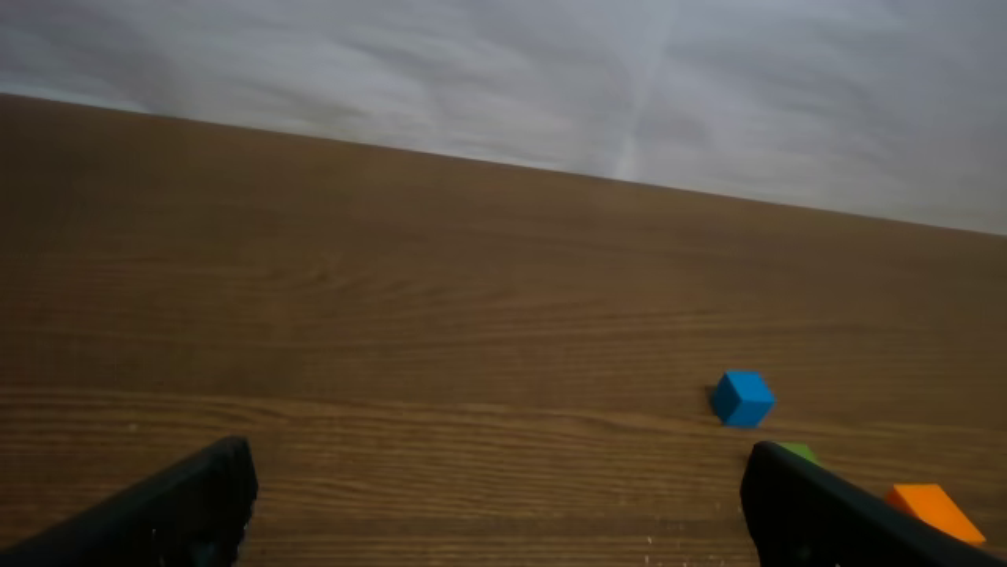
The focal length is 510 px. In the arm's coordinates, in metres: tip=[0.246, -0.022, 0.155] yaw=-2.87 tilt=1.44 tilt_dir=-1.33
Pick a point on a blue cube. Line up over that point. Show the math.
Blue cube: at (743, 400)
Spot straight below the gripper: below the image
Offset right in the image ≈ 0.186 m
Offset up in the image ≈ 0.186 m
Image right, in the arm's axes = (cos(yaw), sin(yaw)) = (cos(-2.87), sin(-2.87)) = (-0.963, -0.268)
Image up, in the arm's axes = (-sin(yaw), cos(yaw)) = (0.268, -0.963)
Move = offset right × image right + offset up × image up = 0.186 × (-0.963, -0.268) + 0.186 × (0.268, -0.963) = (-0.129, -0.229) m
New position = tip + move = (0.246, -0.022) + (-0.129, -0.229) = (0.117, -0.251) m
Length of the move = √((-0.129)² + (-0.229)²) = 0.263 m
Lined up already (within 0.02 m)? 0.263 ≥ 0.02, so no
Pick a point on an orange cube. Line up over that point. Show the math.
Orange cube: at (921, 501)
Spot straight below the gripper: below the image
Offset right in the image ≈ 0.213 m
Offset up in the image ≈ 0.088 m
Image right, in the arm's axes = (cos(yaw), sin(yaw)) = (cos(-2.87), sin(-2.87)) = (-0.963, -0.268)
Image up, in the arm's axes = (-sin(yaw), cos(yaw)) = (0.268, -0.963)
Move = offset right × image right + offset up × image up = 0.213 × (-0.963, -0.268) + 0.088 × (0.268, -0.963) = (-0.182, -0.142) m
New position = tip + move = (0.246, -0.022) + (-0.182, -0.142) = (0.064, -0.164) m
Length of the move = √((-0.182)² + (-0.142)²) = 0.231 m
Lined up already (within 0.02 m)? 0.231 ≥ 0.02, so no
